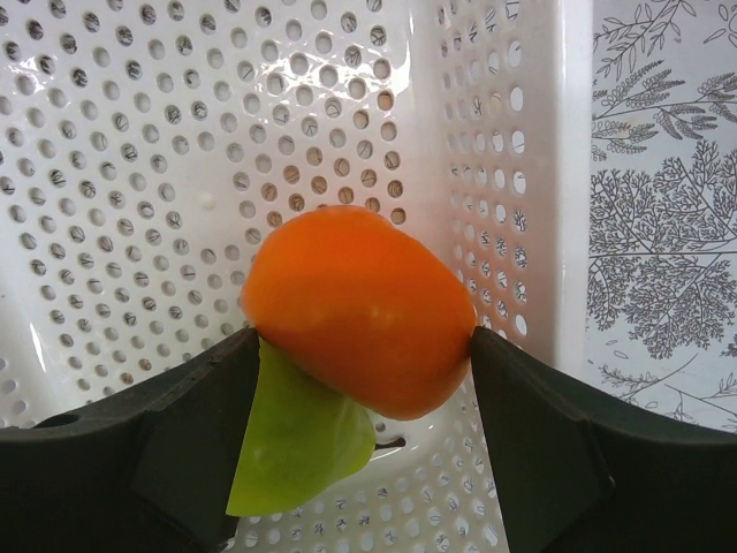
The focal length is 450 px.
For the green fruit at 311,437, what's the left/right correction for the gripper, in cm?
1.9 cm left
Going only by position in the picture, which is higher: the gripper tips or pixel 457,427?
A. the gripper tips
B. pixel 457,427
A
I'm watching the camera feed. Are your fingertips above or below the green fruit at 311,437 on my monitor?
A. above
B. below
A
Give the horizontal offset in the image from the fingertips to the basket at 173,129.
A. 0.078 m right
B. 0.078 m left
B
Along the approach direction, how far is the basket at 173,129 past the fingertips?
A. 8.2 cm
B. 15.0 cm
A
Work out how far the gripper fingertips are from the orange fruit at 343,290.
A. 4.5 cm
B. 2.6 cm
B
